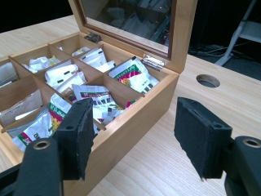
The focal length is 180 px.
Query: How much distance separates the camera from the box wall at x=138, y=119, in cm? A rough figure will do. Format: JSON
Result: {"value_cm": 22}
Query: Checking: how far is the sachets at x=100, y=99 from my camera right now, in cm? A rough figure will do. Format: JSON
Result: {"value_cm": 24}
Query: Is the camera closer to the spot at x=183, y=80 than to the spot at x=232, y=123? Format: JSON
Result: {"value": false}
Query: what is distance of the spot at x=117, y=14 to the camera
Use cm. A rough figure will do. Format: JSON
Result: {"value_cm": 28}
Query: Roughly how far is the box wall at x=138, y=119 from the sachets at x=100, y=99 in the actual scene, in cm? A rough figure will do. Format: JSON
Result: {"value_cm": 6}
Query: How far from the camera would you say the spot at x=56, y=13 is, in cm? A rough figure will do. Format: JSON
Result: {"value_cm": 131}
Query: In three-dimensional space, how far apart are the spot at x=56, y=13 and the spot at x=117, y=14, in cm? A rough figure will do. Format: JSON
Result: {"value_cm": 127}
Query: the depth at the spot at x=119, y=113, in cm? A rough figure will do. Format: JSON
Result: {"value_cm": 20}
